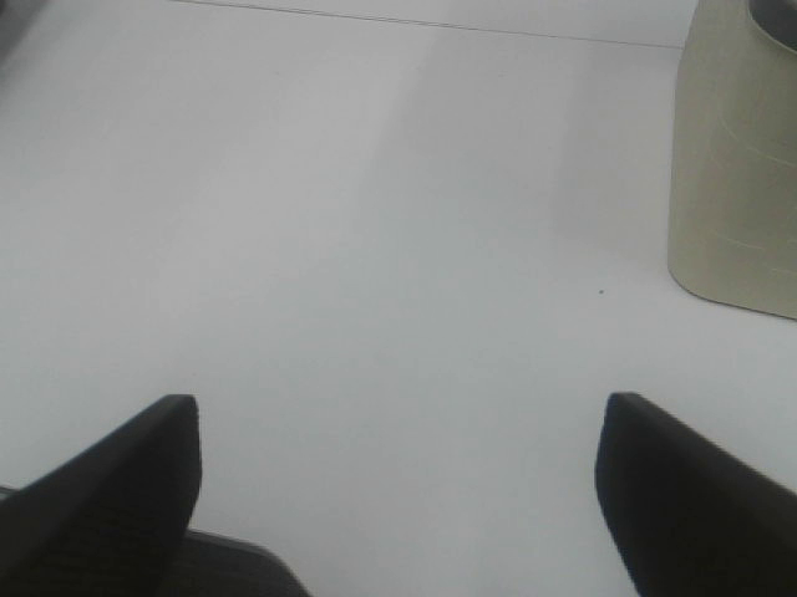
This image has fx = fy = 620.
| the beige box @ (735, 174) lateral side vs the fingertips | right |
| the beige box @ (735, 174) forward separation from fingertips along the gripper's axis | 26.0 centimeters |
